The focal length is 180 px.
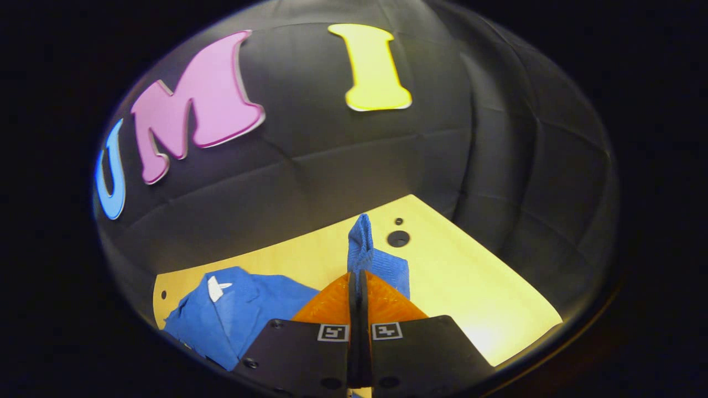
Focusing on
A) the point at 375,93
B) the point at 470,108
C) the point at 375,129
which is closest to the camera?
the point at 375,93

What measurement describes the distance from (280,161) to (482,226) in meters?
0.784

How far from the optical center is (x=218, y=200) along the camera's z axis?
326mm

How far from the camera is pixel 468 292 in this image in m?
0.223

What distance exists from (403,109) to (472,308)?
1.583 ft

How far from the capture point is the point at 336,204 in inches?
18.06

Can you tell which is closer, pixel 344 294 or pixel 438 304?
pixel 344 294

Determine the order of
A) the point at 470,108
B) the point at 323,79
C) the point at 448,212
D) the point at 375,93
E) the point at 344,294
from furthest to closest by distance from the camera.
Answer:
1. the point at 448,212
2. the point at 470,108
3. the point at 375,93
4. the point at 323,79
5. the point at 344,294

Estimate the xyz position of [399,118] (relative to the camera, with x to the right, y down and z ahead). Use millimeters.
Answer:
(105, -230, 368)

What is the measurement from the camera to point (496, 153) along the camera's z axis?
451mm

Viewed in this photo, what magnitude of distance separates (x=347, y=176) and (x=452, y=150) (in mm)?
364

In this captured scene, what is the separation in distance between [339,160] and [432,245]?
11.50 inches

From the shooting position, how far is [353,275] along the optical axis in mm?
131

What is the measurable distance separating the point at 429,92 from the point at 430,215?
374 mm

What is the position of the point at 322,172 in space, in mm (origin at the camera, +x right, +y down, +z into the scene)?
(-73, -80, 388)

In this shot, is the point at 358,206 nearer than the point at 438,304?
No

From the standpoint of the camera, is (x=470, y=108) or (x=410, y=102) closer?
(x=410, y=102)

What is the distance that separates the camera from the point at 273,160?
12.96 inches

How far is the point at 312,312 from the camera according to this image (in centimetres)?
8.1

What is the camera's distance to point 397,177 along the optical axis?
476 mm

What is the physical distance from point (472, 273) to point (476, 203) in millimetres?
466

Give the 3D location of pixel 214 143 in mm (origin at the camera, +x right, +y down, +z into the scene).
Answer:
(-276, -134, 248)

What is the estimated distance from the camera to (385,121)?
363 mm
